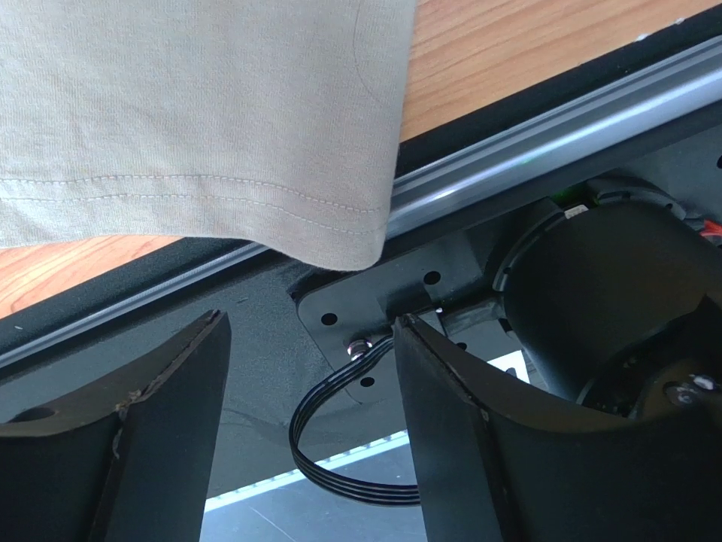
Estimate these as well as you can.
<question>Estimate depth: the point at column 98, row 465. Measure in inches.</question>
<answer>2.4 in.</answer>
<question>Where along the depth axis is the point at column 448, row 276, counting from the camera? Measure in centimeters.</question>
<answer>18.2 cm.</answer>
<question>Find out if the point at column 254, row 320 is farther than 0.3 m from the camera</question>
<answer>No.</answer>
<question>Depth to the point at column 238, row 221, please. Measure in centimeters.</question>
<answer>16.0 cm.</answer>
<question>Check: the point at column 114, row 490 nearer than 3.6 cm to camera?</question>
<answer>No.</answer>
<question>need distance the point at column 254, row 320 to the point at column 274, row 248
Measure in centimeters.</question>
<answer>3.5 cm.</answer>
